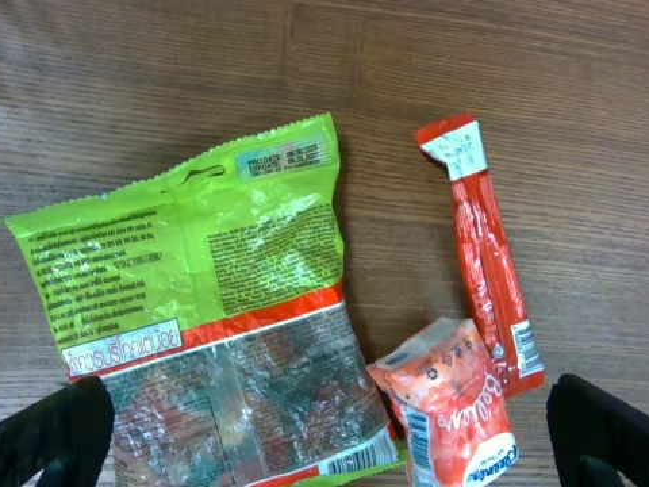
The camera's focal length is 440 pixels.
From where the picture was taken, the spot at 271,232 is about 0.195 m away.
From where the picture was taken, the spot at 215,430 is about 0.184 m away.
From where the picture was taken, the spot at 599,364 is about 0.248 m away.
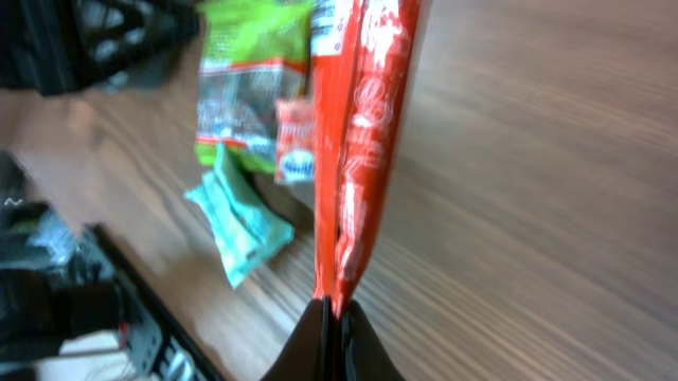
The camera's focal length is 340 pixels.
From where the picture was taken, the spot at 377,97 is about 0.073 m away.
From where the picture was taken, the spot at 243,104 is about 0.319 m away.
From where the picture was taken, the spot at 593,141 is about 0.207 m away.
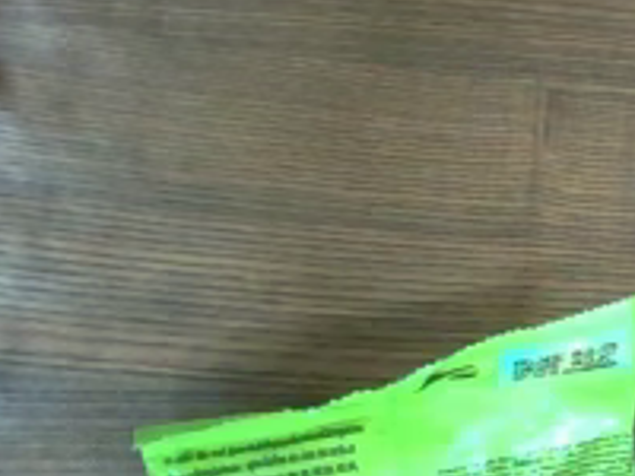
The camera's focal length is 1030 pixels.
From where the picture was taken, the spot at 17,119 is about 0.322 m away.
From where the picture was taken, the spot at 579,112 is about 0.324 m away.
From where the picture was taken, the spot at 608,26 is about 0.328 m away.
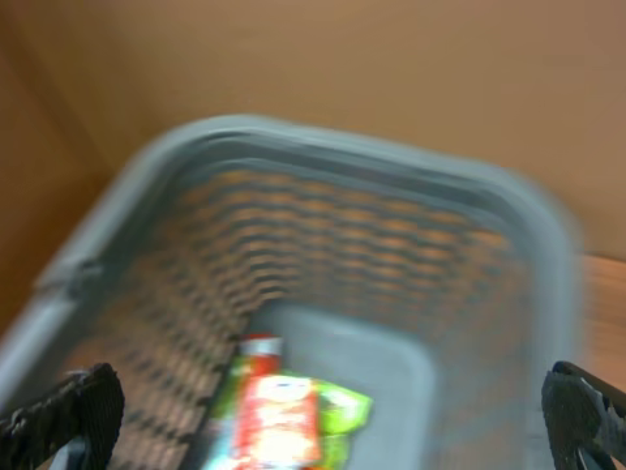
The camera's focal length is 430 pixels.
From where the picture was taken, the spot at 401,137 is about 0.485 m away.
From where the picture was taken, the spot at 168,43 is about 0.463 m away.
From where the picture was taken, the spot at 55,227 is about 0.560 m away.
